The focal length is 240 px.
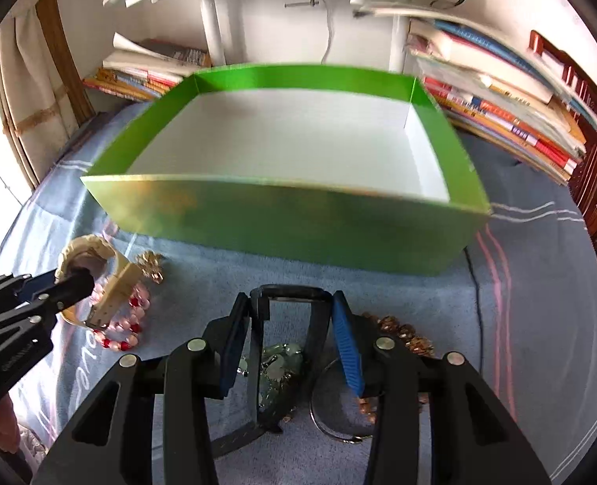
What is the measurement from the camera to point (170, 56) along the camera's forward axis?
314 millimetres

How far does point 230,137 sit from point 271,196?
0.609 feet

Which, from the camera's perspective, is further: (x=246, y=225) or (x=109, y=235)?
(x=109, y=235)

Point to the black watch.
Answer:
(291, 296)

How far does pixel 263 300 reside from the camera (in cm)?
10.4

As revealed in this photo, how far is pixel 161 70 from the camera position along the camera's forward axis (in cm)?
30.6

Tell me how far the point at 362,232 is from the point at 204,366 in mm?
98

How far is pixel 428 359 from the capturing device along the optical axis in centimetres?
7.3

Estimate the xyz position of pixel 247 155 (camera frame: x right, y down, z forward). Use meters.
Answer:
(-0.052, -0.090, 0.235)

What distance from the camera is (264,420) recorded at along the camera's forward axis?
10.3 cm

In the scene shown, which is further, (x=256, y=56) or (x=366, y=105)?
(x=256, y=56)

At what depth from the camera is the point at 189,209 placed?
0.136 m

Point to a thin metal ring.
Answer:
(327, 415)

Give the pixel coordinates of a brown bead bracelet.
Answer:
(401, 331)

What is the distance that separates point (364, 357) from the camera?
0.072 metres

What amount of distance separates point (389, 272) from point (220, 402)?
0.139 m

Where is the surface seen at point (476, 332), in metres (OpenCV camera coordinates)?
(0.126, 0.064, 0.128)

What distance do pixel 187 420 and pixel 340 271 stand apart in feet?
0.440

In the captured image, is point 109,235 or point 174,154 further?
point 174,154

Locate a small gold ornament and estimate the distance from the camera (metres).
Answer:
[151, 264], 0.156 metres

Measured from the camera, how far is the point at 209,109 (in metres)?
0.274
